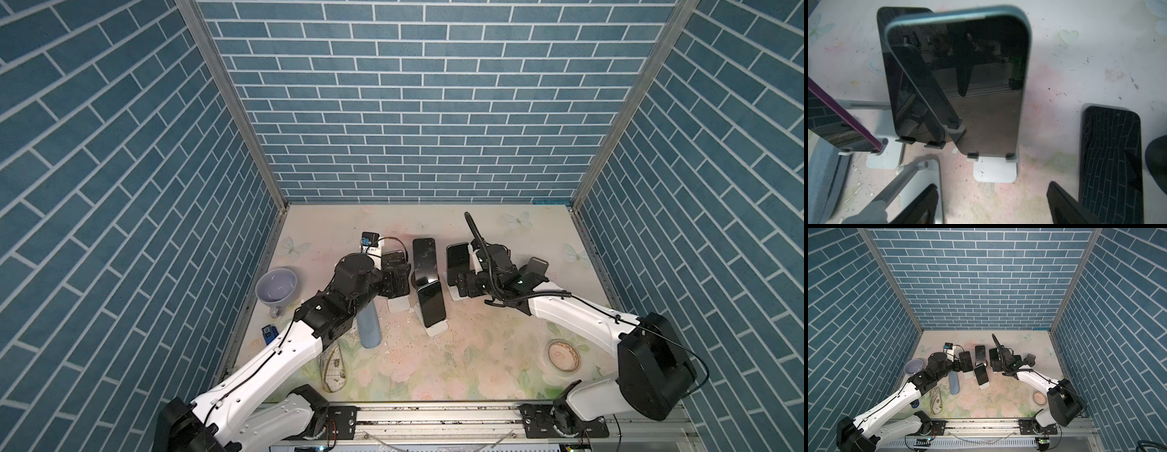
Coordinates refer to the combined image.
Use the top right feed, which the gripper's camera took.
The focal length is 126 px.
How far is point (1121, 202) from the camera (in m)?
0.164
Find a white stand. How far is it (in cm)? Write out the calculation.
Location: (995, 172)
Edges: (973, 168), (1016, 170)
Apparent span = sqrt((1016 - 973)^2 + (170 - 168)^2) = 43 px
Actual span: about 6.7 cm
Depth = focal length * actual span / apparent span = 126 * 6.7 / 43 = 19.6 cm
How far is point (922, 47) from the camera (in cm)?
6.3
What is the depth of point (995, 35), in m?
0.055
